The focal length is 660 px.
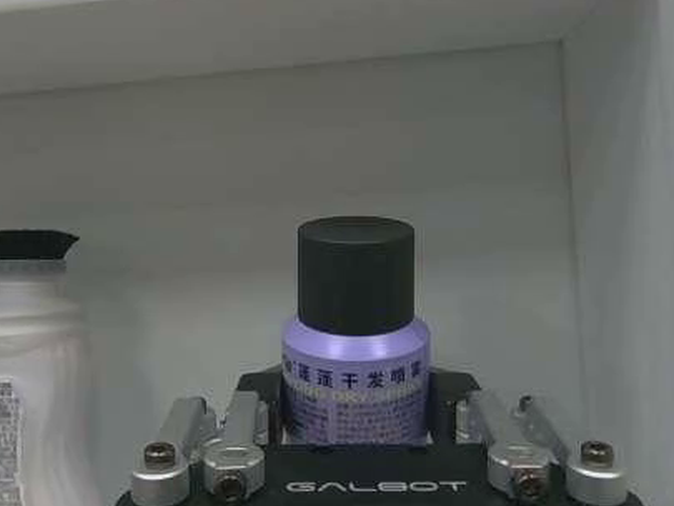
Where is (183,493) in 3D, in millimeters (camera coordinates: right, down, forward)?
(-31, 48, 131)

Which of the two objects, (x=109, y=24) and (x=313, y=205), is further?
(x=313, y=205)

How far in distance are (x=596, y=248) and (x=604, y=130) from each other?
0.139 feet

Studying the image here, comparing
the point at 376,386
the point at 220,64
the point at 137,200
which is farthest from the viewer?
the point at 137,200

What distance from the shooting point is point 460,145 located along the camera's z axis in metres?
0.257

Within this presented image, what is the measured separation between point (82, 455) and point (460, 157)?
0.177 meters

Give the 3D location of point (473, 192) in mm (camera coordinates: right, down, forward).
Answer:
(53, -24, 258)

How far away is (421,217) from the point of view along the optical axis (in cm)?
26.0

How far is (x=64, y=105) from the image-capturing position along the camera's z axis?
265mm

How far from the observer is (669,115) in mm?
157

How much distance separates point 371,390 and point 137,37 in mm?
130

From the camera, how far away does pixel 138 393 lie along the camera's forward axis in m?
0.270

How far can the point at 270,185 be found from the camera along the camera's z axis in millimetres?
263

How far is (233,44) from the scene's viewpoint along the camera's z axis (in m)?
0.218

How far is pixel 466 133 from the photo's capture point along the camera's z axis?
0.257 meters

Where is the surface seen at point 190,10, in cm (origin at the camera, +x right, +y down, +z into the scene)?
(-4.2, -6.9, 18.3)

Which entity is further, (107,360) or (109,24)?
(107,360)

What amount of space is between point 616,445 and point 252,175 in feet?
0.542

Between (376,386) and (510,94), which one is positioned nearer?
(376,386)

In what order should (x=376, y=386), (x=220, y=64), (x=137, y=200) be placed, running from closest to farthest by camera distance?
1. (x=376, y=386)
2. (x=220, y=64)
3. (x=137, y=200)

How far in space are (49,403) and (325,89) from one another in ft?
0.501

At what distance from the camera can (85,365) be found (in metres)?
0.229

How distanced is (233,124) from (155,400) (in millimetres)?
118
